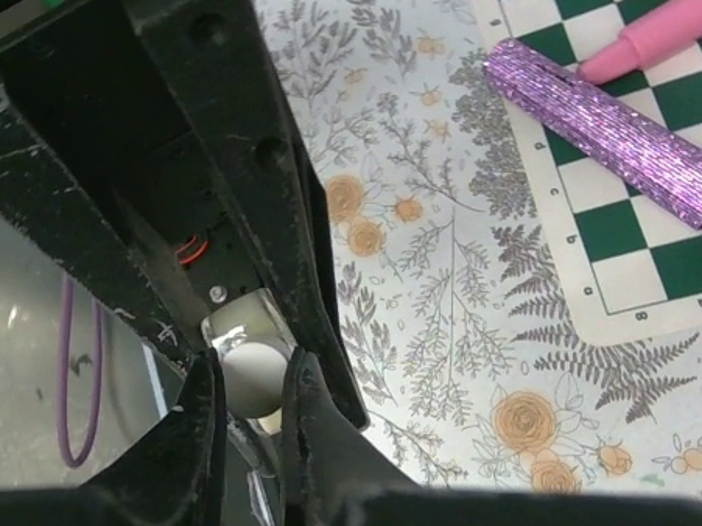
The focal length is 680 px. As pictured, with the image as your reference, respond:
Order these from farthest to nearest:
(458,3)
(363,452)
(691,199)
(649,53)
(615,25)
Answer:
(458,3) → (615,25) → (649,53) → (691,199) → (363,452)

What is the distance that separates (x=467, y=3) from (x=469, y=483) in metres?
0.37

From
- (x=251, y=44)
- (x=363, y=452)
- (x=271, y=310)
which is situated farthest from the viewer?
(x=271, y=310)

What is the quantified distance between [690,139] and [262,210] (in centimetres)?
41.7

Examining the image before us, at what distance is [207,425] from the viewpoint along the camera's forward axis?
9.7 centimetres

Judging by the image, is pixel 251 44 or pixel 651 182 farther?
pixel 651 182

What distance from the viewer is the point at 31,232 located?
13.9 centimetres

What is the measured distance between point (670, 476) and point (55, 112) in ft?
1.40

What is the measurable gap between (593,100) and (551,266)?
113 mm

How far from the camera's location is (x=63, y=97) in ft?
0.45

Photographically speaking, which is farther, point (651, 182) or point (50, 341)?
point (50, 341)

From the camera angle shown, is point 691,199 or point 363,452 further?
point 691,199

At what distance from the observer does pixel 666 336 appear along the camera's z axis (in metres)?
0.46

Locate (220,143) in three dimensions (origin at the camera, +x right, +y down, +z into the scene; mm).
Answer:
(-28, -26, 143)

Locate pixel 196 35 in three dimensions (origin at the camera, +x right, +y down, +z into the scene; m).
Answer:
(-0.030, -0.044, 0.128)

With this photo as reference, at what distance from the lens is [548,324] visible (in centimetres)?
47.8

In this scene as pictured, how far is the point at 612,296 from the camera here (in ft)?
1.54

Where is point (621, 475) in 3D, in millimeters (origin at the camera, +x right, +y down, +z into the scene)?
(167, 133, 443)

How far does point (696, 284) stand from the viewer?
0.46m

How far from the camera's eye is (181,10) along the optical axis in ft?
0.40

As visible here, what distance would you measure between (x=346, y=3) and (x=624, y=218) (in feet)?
0.96

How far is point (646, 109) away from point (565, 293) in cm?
14.1

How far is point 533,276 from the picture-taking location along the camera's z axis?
0.49 metres
